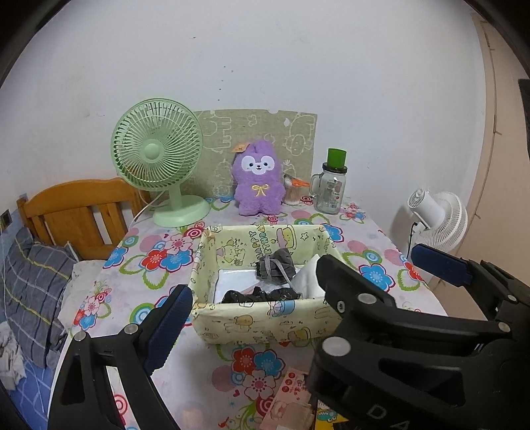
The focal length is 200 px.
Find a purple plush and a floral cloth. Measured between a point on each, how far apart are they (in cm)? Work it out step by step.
Purple plush: at (256, 169), depth ≈ 53.1 cm
Floral cloth: at (210, 385), depth ≈ 19.3 cm
Offset across the image ≈ 36.1 cm
Depth offset = 53.1 − 19.3 = 33.8 cm
Distance = √(offset across the image² + depth offset²) = √(36.1² + 33.8²) = 49.5 cm
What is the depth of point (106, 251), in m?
0.670
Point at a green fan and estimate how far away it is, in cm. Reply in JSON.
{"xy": [157, 139], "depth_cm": 33.9}
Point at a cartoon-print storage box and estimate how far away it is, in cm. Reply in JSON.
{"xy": [227, 247], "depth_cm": 32.9}
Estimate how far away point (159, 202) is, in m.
0.606
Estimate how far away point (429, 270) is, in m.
0.118
